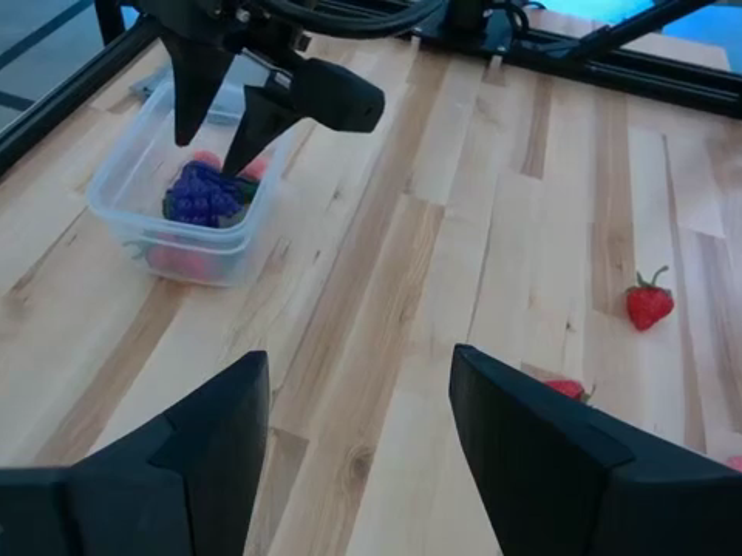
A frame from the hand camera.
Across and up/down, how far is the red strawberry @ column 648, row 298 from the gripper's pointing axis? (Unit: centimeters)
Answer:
Right: 26.0cm, down: 9.3cm.
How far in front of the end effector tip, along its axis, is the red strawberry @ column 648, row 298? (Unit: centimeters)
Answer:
27.6cm.
